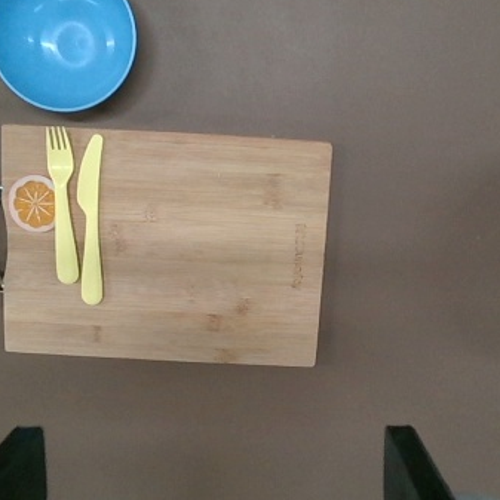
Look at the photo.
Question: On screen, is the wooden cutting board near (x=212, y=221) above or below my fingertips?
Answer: In the photo, the wooden cutting board near (x=212, y=221) is above the fingertips.

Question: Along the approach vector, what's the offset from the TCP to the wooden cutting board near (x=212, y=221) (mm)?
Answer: About 427 mm.

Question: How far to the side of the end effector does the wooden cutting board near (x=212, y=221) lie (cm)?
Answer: It comes to 3 cm left.

